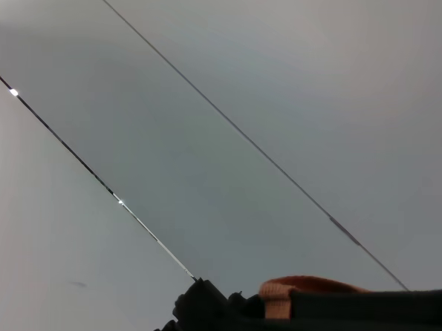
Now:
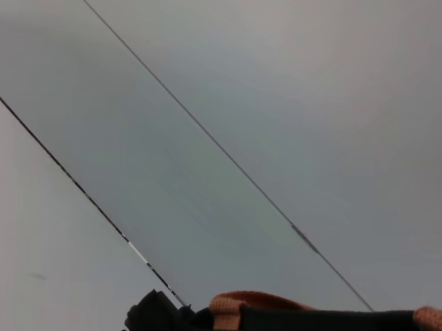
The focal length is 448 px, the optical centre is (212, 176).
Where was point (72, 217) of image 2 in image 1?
[108, 224]
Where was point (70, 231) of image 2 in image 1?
[107, 238]
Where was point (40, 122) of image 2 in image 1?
[73, 133]
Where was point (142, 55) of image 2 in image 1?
[170, 57]
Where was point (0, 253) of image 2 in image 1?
[41, 262]
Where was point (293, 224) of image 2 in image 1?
[332, 217]
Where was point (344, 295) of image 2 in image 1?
[390, 287]
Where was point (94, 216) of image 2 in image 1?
[130, 222]
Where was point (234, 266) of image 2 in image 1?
[272, 265]
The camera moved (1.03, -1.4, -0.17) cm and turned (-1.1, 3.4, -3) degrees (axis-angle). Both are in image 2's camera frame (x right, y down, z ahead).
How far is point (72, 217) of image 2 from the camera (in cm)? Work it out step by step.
Match in image 1: (108, 224)
Lens distortion: small
Corrected for the turn = (108, 224) rotated by (1.1, -3.4, 3) degrees = (78, 210)
Parallax in y = 210 - 217 = -7 px, too small to triangulate
Depth by eye ~ 88.7 cm
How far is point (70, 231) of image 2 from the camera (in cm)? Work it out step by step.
Match in image 1: (107, 238)
Lens distortion: small
Corrected for the turn = (107, 238) rotated by (1.1, -3.4, 3) degrees = (76, 224)
Parallax in y = 224 - 231 = -7 px, too small to triangulate
Depth by eye ~ 87.5 cm
